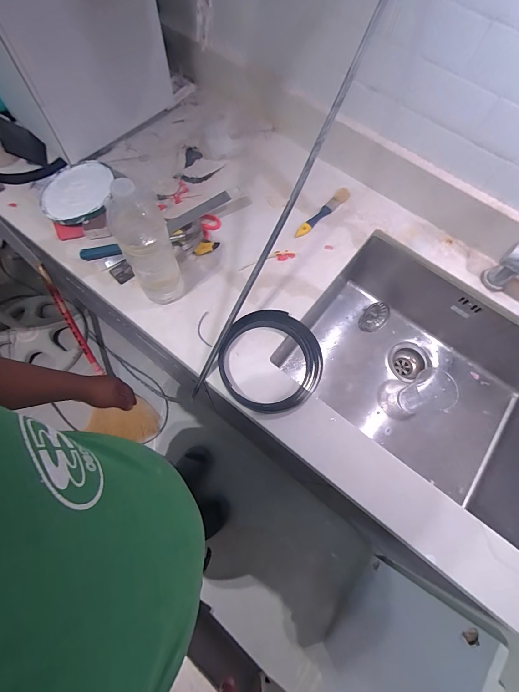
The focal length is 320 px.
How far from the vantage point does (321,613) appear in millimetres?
1166

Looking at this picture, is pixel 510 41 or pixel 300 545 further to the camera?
pixel 300 545

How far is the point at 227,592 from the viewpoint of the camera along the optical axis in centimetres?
119.7

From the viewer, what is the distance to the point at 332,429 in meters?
0.577

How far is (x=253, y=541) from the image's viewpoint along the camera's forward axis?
1.266 meters

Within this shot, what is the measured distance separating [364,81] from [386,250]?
35.3 cm

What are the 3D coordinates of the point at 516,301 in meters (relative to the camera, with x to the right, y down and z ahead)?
(0.550, -0.096, 0.687)

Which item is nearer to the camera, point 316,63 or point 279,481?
point 316,63

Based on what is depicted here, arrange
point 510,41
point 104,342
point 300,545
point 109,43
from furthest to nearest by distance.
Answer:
1. point 104,342
2. point 300,545
3. point 109,43
4. point 510,41

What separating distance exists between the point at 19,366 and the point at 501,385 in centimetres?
107.4

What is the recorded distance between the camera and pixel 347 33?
0.621 metres

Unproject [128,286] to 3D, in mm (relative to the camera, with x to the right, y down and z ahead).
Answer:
(-269, -121, 657)

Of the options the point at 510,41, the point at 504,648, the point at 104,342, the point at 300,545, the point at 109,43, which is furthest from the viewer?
the point at 104,342

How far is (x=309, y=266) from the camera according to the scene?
2.246ft

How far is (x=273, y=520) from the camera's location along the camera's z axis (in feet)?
4.231

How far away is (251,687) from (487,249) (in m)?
1.496

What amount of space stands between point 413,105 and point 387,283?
1.294 feet

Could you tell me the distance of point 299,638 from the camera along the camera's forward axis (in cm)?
114.8

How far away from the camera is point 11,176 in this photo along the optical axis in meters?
0.731

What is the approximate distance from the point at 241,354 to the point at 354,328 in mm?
419

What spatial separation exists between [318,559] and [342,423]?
37.41 inches

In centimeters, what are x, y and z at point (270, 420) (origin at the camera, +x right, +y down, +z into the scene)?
(2.0, 13.4, 57.3)
